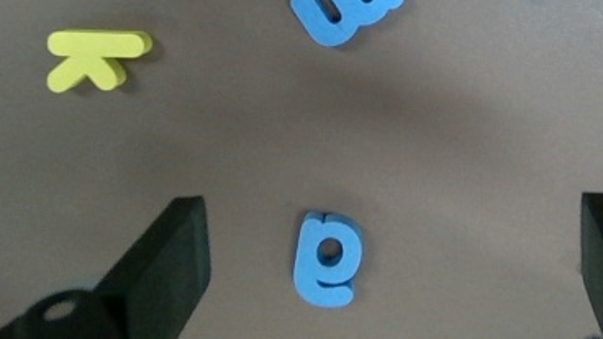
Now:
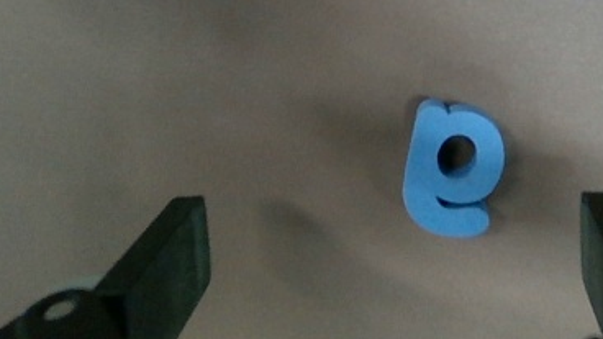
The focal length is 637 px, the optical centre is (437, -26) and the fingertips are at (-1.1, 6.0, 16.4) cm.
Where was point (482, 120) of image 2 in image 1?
[346, 227]
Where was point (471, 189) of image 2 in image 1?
[340, 273]
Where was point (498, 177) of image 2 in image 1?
[359, 264]
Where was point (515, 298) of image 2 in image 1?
out of view
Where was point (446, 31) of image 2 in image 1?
[321, 166]
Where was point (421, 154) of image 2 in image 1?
[305, 251]
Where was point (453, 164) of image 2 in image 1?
[328, 257]
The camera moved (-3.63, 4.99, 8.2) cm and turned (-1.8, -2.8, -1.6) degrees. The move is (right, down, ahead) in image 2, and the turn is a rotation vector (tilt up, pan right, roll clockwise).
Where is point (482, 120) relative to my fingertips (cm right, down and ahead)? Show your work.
Same point in image 1: (346, 227)
Lens distortion: small
Without the rotation = (346, 227) rotated by (1.8, 2.8, 1.6) degrees = (372, 201)
Shift in x = 372 − 482 = -110 px
Pixels from centre = 372 − 437 = -65 px
Depth = (focal length × move right − pixels from centre × move ahead) / shift = (637 × (-3.63) − (-65) × 8.2) / (-110) = (-2312.31 − (-533)) / (-110) = -1779.31 / (-110) = 16.2 cm
Right of the camera = (x − centre x) × depth / focal length = (482 − 437) × 16.2 / 637 = 1.1 cm
Down from the camera = (y − centre y) × depth / focal length = (120 − (-26)) × 16.2 / 637 = 3.7 cm
From the fingertips = (right, down, depth) − fingertips = (1.1, 3.7, 16.2) − (-1.1, 6.0, 16.4) = (2.2, -2.3, -0.2) cm
Would closing now pinch that exact spot? no
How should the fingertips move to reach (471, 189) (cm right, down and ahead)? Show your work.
Same point in image 1: (340, 273)
Lens distortion: small
Without the rotation = (340, 273) rotated by (1.8, 2.8, 1.6) degrees = (365, 245)
Shift in x = 365 − 471 = -106 px
Pixels from centre = 365 − 437 = -72 px
Depth = (focal length × move right − pixels from centre × move ahead) / shift = (637 × (-3.63) − (-72) × 8.2) / (-106) = (-2312.31 − (-590.4)) / (-106) = -1721.91 / (-106) = 16.2 cm
Right of the camera = (x − centre x) × depth / focal length = (471 − 437) × 16.2 / 637 = 0.9 cm
Down from the camera = (y − centre y) × depth / focal length = (189 − (-26)) × 16.2 / 637 = 5.5 cm
From the fingertips = (right, down, depth) − fingertips = (0.9, 5.5, 16.2) − (-1.1, 6.0, 16.4) = (2.0, -0.5, -0.2) cm
Would closing now pinch that exact spot? yes
